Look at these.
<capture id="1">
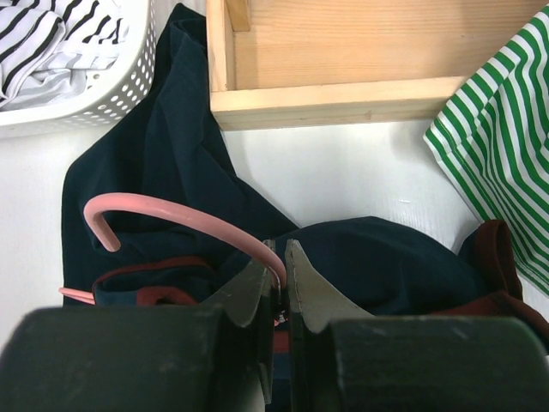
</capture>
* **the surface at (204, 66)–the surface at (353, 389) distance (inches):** 10.3
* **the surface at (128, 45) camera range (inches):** 8.9
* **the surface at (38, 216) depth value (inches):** 12.0
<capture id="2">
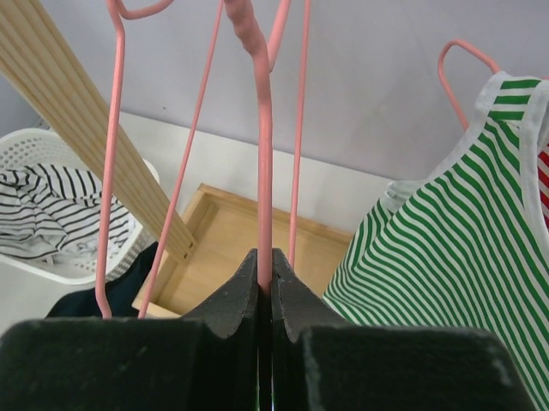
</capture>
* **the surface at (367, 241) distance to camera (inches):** 13.9
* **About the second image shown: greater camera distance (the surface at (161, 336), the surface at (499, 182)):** surface at (499, 182)
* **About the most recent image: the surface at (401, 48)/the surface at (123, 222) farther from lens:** surface at (123, 222)
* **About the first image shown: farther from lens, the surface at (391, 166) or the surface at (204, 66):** surface at (391, 166)
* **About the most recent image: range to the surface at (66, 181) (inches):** 25.7
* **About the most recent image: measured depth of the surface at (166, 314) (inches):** 20.0
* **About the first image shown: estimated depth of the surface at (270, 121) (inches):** 11.4
